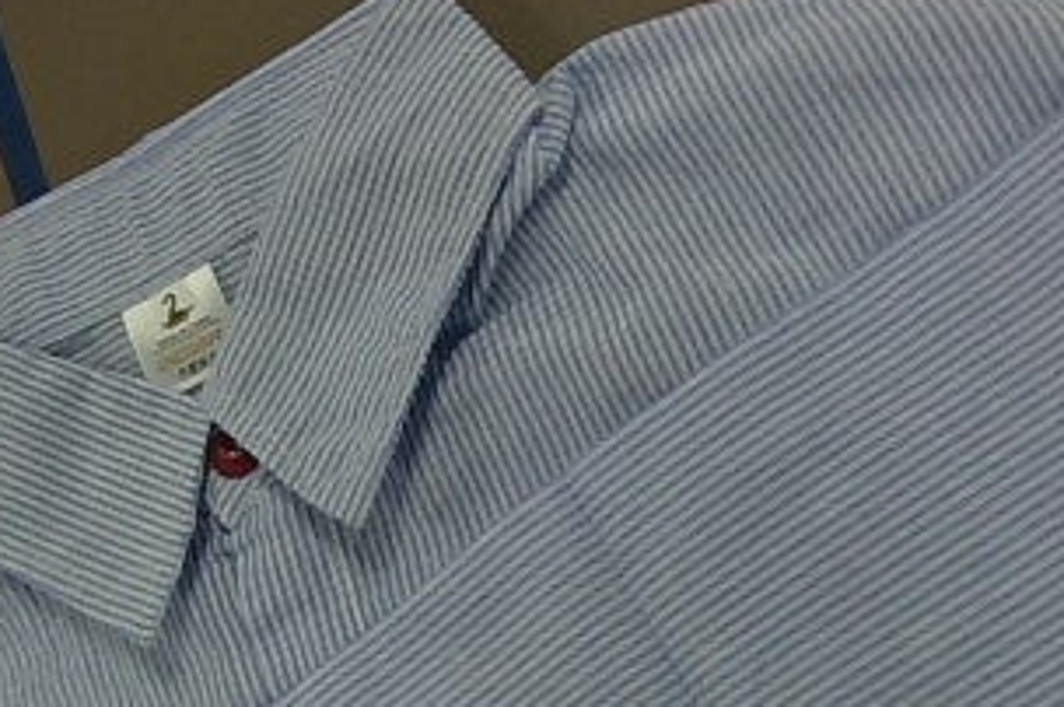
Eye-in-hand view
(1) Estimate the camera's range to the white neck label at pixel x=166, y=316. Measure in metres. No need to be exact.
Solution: 0.37 m.
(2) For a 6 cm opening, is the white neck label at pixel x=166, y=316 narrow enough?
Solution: Yes.
